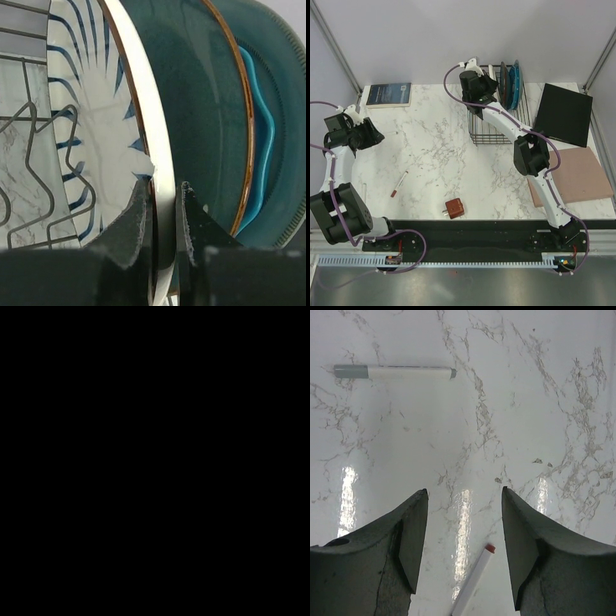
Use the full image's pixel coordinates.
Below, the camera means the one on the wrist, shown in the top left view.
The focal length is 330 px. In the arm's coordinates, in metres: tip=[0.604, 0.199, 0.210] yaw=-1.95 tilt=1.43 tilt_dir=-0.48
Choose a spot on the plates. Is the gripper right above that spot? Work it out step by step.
Plates: at (205, 99)
Spot straight below the gripper: (36, 255)
Gap right in the picture ≈ 0.019 m
Gap up in the picture ≈ 0.052 m
Picture right, in the arm's axes = (cos(yaw), sin(yaw)) = (cos(-1.95), sin(-1.95)) = (-0.370, -0.929)
Picture up, in the arm's axes = (-sin(yaw), cos(yaw)) = (0.929, -0.370)
Move = gap right × picture right + gap up × picture up = 0.019 × (-0.370, -0.929) + 0.052 × (0.929, -0.370) = (0.041, -0.037) m
New position = tip + move = (0.604, 0.199) + (0.041, -0.037) = (0.645, 0.162) m
Length of the move = √(0.041² + (-0.037)²) = 0.055 m
Lined up (within 0.02 m)? 0.055 ≥ 0.02, so no
